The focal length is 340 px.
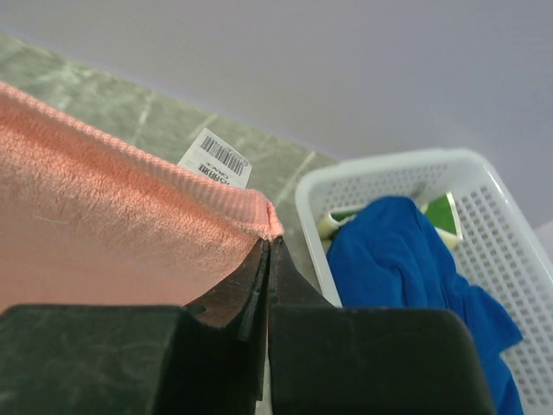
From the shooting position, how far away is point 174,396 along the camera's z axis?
0.033 metres

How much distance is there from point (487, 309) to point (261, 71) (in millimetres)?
391

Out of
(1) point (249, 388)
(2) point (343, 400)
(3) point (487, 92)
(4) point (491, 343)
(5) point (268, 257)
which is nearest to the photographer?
(2) point (343, 400)

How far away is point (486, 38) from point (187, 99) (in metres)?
0.366

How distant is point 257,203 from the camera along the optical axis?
141mm

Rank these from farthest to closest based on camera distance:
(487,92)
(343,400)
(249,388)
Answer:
(487,92), (249,388), (343,400)

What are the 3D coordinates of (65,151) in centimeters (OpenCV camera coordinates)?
(-10.1, -2.5, 15.5)

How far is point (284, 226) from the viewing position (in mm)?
434

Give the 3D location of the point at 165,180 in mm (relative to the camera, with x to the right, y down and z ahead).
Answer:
(-52, -11, 148)

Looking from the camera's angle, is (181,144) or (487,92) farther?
(181,144)

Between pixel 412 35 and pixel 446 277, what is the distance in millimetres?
279

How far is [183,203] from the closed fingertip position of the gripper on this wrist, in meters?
0.043

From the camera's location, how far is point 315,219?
0.396 meters

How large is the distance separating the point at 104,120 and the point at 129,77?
0.078m

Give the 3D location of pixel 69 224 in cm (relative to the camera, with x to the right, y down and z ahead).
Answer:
(-10.2, 0.9, 16.1)

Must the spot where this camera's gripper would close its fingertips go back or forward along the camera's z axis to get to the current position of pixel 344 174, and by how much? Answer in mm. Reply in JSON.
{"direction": "forward", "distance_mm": 212}

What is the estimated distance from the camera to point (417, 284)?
0.366 meters

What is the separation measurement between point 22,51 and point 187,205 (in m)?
0.486

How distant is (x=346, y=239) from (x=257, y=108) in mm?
217

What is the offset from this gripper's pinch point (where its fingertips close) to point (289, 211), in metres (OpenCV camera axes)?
(0.014, -0.011, 0.296)

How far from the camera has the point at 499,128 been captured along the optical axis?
1.260 ft

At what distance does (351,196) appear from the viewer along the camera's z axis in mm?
398

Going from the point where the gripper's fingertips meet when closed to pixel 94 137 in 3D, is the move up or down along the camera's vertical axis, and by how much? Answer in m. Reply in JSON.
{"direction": "up", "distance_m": 0.049}

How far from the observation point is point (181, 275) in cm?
16.6

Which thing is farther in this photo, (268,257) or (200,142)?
(200,142)

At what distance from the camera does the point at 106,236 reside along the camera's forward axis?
0.526 ft

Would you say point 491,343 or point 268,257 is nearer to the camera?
point 268,257
